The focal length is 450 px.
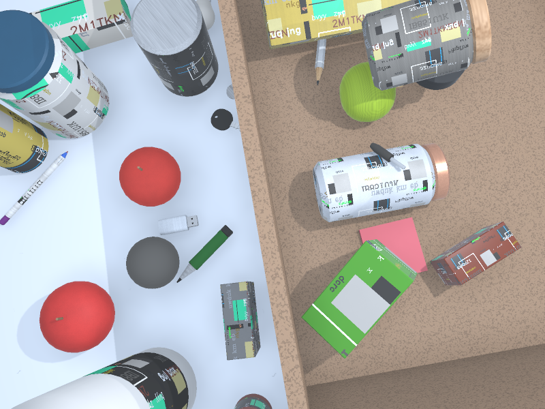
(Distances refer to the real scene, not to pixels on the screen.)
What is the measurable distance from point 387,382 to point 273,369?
12.5 centimetres

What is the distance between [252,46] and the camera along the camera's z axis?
22.19 inches

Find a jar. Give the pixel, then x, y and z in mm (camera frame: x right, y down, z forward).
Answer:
(425, 39), at (136, -146, 401)

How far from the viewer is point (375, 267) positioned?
405 millimetres

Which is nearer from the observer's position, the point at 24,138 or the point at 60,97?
the point at 60,97

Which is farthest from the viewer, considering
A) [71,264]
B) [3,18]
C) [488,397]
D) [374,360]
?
[71,264]

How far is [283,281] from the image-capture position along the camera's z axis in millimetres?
297

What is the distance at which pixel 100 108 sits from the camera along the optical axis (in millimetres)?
535

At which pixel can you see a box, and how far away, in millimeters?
(475, 254), 459 millimeters

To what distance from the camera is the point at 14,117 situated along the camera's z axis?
487 millimetres

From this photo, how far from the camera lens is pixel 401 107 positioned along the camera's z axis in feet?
1.775

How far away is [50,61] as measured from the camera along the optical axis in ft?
1.408

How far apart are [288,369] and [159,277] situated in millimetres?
229

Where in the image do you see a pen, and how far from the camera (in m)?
(33, 189), 0.539 m

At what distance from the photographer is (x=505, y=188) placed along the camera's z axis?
0.518 metres

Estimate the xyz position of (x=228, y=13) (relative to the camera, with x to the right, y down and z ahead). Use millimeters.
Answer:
(-32, -141, 333)

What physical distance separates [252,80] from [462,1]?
9.92 inches

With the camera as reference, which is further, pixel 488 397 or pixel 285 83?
pixel 285 83

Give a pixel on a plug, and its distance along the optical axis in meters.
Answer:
[385, 155], 0.459 meters

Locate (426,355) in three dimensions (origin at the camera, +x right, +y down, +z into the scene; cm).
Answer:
(16.7, 16.4, 49.0)

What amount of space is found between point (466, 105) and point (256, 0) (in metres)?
0.292
